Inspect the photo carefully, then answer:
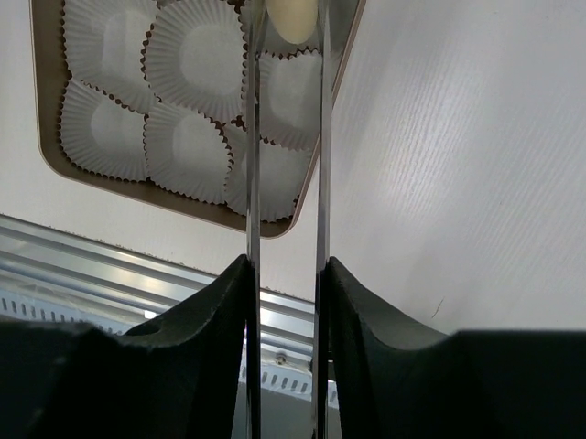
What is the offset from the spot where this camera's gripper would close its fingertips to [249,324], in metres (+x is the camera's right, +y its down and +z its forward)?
(-0.013, 0.020, -0.021)

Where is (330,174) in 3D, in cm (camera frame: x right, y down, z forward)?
(2.8, -3.5, 27.9)

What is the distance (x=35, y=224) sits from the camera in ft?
1.119

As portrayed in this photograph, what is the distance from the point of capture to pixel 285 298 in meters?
0.341

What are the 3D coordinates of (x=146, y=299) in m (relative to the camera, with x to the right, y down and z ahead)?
(-0.150, 0.082, 0.363)

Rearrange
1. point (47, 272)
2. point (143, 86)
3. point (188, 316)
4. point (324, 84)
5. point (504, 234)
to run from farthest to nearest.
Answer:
1. point (47, 272)
2. point (504, 234)
3. point (143, 86)
4. point (324, 84)
5. point (188, 316)

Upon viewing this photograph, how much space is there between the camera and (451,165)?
26.8cm

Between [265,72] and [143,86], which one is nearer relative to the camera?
[265,72]

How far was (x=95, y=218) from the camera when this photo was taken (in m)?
0.329

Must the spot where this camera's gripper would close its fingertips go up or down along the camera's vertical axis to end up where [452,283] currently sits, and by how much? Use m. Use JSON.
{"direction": "down", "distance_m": 0.038}

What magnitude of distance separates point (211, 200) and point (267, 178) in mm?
48

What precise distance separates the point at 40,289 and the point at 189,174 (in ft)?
0.787

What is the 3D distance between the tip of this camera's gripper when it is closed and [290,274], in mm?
182

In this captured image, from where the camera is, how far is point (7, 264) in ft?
1.202

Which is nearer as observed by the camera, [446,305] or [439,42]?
[439,42]

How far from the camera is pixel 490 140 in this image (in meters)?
0.257

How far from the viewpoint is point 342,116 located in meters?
0.263

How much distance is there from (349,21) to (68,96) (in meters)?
0.198

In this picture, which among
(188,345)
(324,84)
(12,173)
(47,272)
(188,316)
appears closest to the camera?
(188,345)

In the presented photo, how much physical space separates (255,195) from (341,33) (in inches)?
4.75

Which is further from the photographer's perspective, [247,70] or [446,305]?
[446,305]

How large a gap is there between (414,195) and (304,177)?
92mm

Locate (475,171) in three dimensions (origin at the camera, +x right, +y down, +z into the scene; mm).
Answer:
(136, -36, 267)

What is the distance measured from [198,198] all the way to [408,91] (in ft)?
0.564

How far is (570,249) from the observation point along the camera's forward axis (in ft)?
0.932

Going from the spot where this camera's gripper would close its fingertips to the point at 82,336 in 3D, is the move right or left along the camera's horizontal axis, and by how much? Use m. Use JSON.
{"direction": "left", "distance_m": 0.019}

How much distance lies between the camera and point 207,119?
247 millimetres
